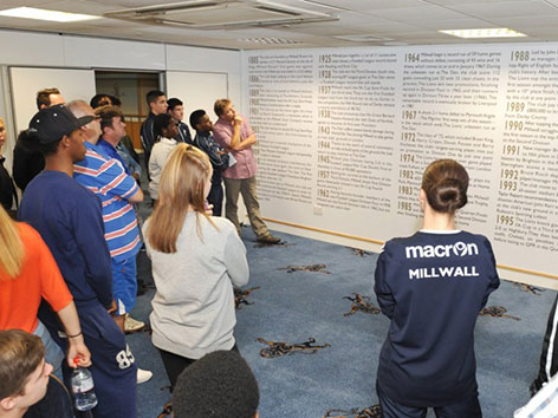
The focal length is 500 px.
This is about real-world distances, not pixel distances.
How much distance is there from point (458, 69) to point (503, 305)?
227 centimetres

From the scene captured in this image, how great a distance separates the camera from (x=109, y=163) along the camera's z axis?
2.84 m

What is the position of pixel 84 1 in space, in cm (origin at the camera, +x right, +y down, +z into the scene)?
(-111, -119, 296)

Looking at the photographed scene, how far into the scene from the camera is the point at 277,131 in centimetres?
626

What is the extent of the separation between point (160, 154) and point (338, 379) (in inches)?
96.2

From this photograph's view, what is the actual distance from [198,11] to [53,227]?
5.86ft

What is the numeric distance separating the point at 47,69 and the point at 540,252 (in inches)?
189

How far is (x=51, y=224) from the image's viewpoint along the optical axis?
6.60 ft

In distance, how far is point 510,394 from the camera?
2890 millimetres

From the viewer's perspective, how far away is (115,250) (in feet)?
9.85

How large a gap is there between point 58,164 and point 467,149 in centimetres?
391

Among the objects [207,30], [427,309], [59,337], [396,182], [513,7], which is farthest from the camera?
[396,182]

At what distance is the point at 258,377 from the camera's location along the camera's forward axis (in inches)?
125

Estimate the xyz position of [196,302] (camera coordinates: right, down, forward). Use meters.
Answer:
(-0.35, 0.40, 2.17)

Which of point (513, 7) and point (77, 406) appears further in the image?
point (513, 7)

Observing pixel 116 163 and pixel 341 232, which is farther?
pixel 341 232

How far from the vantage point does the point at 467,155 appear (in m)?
4.86

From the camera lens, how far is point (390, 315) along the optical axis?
188 cm

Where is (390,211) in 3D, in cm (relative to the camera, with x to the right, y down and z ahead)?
(125, 3, 553)

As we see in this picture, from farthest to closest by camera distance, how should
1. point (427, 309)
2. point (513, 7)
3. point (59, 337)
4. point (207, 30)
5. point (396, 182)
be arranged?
1. point (396, 182)
2. point (207, 30)
3. point (513, 7)
4. point (59, 337)
5. point (427, 309)

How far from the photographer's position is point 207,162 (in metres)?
2.21

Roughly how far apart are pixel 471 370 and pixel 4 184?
3.29m

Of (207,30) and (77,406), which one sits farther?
(207,30)
